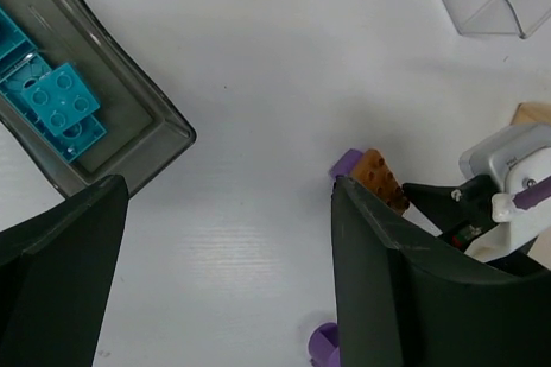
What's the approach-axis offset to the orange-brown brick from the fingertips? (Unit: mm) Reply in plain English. Along the gripper's pointing direction, the orange-brown brick lies ahead of the fingertips by 133 mm.
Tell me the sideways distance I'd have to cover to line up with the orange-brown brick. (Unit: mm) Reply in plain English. The left/right displacement of the orange-brown brick relative to the tool tip is 116 mm to the right.
